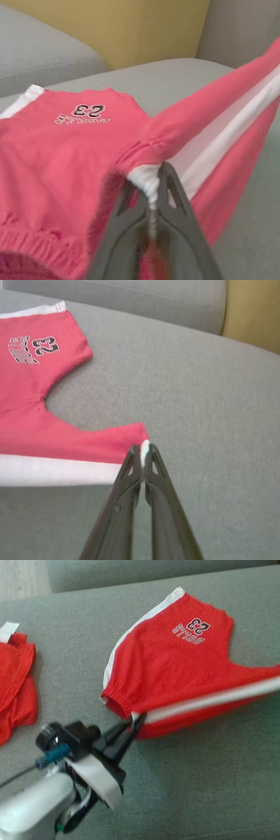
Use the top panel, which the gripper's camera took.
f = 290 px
The depth of point 92,133 is 301 millimeters.
Of the two, point 199,242 and the garment located at 51,161, the farther is the garment located at 51,161.
The camera's distance to point 187,49 comes out to 843 millimeters.
Ranking point 33,66 and point 219,152 by depth, the farther comes out as point 33,66.
The distance from the garment located at 51,161 to point 49,165 is 6 millimeters.
The real-world distance between point 199,242 and point 241,214 is approximately 210 millimeters.
In this image, the depth of point 49,165 is roughly 246 millimeters.
